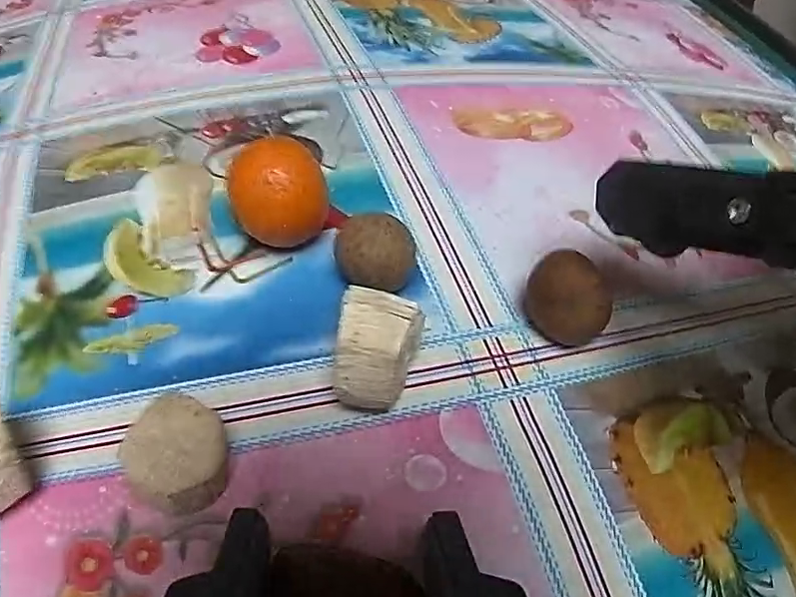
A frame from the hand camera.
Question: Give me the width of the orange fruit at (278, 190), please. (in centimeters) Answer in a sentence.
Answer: For the orange fruit at (278, 190), the width is 2.7 centimeters.

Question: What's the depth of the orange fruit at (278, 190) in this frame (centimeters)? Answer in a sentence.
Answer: From the viewpoint of this photo, the orange fruit at (278, 190) is 16.1 centimeters away.

